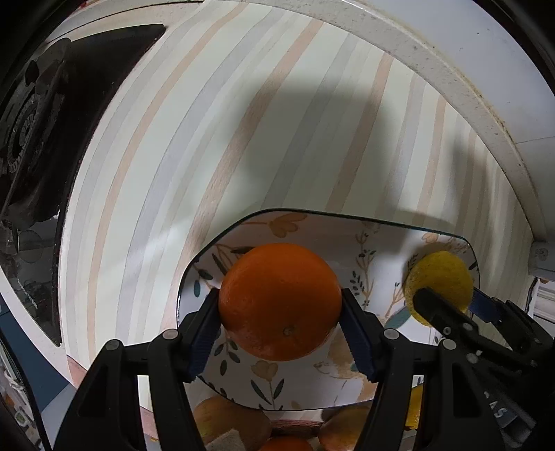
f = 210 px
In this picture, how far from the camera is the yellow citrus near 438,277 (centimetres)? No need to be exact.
About 11 cm.
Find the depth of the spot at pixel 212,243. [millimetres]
It's about 115 mm away.
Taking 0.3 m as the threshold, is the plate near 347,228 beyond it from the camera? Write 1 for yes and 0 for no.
0
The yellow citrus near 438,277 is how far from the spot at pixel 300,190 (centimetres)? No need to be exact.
Straight line: 11 cm.
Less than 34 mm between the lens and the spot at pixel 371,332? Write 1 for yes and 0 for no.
0
